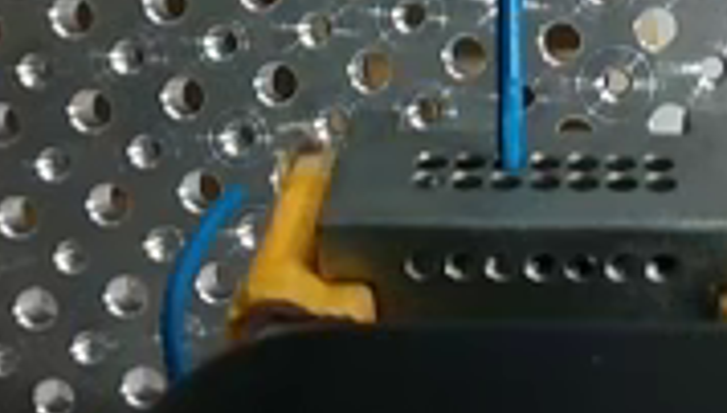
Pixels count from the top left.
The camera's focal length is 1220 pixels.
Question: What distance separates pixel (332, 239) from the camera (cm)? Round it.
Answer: Roughly 12 centimetres.

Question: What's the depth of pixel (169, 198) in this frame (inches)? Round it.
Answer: Roughly 11 inches.

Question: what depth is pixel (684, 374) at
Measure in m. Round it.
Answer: Roughly 0.08 metres.

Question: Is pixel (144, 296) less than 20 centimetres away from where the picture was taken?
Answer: No.

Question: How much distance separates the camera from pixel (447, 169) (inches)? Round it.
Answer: Roughly 5 inches.

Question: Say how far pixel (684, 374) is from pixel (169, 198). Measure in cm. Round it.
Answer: Roughly 20 centimetres.

